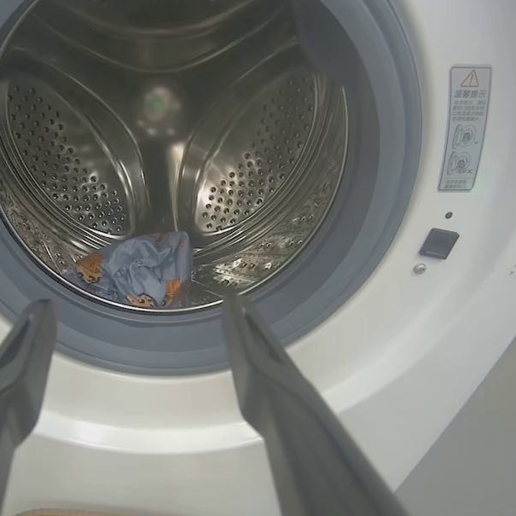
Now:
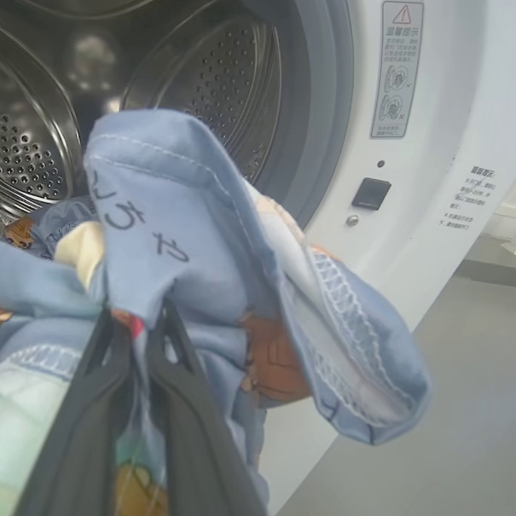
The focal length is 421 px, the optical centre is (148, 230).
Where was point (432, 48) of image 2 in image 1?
[500, 107]
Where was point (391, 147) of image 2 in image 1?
[459, 200]
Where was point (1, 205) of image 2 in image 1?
[69, 240]
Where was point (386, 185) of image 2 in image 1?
[454, 236]
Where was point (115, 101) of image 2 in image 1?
[179, 146]
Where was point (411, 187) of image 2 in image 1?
[480, 238]
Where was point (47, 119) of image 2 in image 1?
[115, 161]
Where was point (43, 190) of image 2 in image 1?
[107, 226]
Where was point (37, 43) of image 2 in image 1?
[108, 93]
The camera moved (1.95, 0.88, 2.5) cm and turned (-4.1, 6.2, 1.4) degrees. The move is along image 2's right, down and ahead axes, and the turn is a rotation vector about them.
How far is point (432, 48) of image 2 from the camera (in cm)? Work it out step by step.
Match in image 1: (500, 107)
Lens distortion: too large to triangulate
Estimated depth ≈ 25.0 cm
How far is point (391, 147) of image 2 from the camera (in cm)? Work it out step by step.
Match in image 1: (459, 200)
Lens distortion: too large to triangulate
Estimated depth ≈ 28.2 cm
